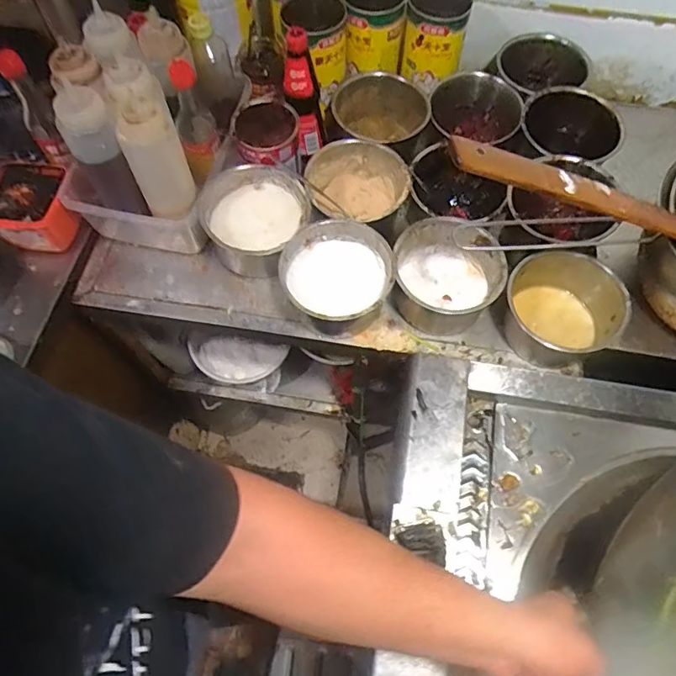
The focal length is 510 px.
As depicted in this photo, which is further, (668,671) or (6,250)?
(6,250)

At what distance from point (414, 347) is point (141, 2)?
687mm

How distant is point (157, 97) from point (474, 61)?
618 mm

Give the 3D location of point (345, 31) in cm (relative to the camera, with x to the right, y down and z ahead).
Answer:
(1.2, -46.8, 78.6)

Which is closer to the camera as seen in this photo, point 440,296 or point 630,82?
point 440,296

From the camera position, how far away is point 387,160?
0.82 m

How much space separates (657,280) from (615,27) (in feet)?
1.61

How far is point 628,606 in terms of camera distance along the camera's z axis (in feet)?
1.65

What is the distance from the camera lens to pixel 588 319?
30.52 inches

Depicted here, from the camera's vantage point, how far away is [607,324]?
717 millimetres

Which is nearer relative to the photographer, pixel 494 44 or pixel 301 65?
pixel 301 65

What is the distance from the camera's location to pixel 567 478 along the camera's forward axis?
0.69 m

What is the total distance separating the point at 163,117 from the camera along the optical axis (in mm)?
621

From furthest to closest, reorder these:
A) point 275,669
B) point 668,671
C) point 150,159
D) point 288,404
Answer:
1. point 275,669
2. point 288,404
3. point 150,159
4. point 668,671

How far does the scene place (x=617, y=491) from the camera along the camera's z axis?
641 mm

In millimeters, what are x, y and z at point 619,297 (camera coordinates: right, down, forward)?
(374, -54, 684)

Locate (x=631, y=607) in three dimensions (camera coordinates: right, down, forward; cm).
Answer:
(28.8, 26.4, 50.5)

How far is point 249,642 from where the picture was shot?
1.29 metres

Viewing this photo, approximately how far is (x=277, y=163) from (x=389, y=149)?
17.5cm

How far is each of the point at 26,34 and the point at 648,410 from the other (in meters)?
0.98

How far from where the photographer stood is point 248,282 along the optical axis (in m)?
0.81

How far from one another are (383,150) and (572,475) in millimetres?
545

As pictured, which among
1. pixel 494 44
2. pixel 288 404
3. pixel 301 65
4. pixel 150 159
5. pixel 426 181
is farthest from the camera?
pixel 288 404
